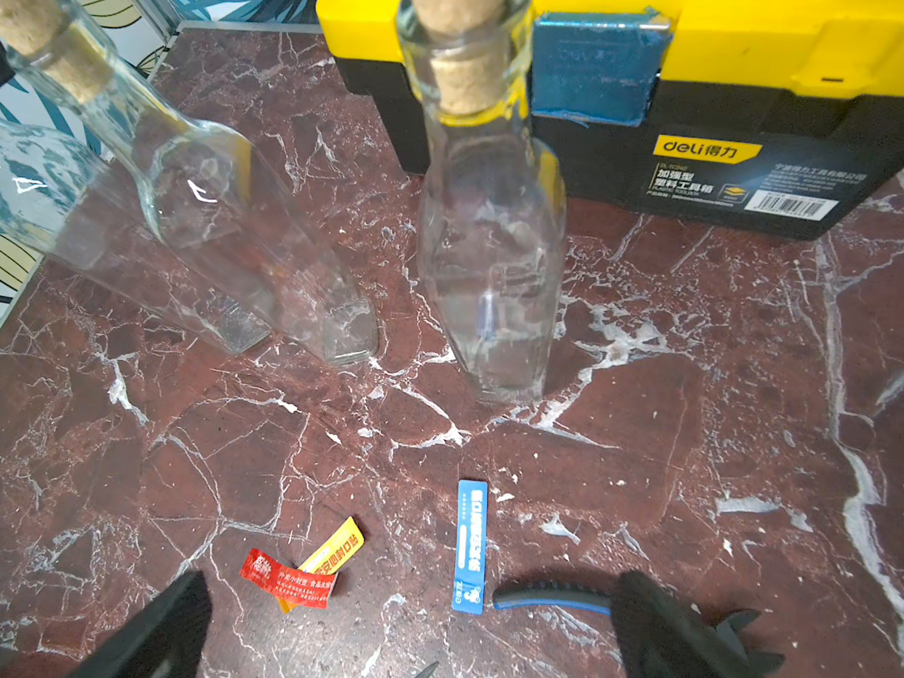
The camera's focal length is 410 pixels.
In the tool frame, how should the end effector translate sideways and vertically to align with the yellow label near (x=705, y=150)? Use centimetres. 18.3 centimetres to the right, then 8.1 centimetres up
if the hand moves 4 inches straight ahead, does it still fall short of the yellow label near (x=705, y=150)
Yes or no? Yes
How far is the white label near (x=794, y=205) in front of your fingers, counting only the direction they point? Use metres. 0.218 metres
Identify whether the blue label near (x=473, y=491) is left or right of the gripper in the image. Right
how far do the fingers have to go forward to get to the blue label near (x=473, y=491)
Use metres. 0.168 metres
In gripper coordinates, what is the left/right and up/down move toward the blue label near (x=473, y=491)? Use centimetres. 4.7 centimetres to the right, then 12.9 centimetres down
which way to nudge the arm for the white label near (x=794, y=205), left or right Right
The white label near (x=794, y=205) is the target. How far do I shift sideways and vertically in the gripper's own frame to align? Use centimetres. 24.8 centimetres to the right, then 5.1 centimetres up
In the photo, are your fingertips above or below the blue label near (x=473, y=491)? Below
